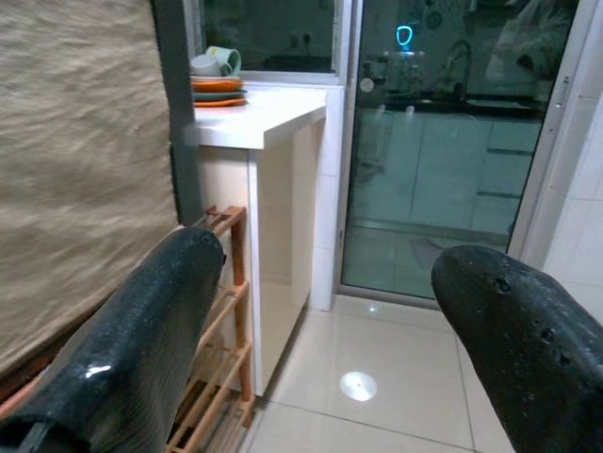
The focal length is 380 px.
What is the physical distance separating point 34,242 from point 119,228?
0.102 m

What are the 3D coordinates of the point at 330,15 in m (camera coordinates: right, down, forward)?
(0.080, -0.546, 1.017)

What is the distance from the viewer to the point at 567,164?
957mm

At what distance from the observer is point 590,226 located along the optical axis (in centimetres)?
94.2

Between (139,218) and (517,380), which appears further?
(139,218)

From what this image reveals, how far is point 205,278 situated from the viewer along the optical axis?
0.092 metres

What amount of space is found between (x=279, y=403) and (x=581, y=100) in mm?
1067

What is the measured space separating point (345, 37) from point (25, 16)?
80.9cm

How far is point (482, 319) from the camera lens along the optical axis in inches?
3.15

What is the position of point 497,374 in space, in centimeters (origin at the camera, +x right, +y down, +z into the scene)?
(4.0, 3.1, 7.7)

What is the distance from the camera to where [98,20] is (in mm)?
401

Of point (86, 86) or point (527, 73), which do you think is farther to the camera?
point (527, 73)

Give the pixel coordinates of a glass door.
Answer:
(444,142)

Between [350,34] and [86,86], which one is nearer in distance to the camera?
[86,86]

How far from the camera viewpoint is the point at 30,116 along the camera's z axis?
13.64 inches

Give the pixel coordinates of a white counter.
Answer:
(265,118)

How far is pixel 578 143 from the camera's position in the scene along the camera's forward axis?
0.931m

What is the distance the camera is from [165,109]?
51.7 centimetres

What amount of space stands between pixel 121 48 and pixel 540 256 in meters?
1.076
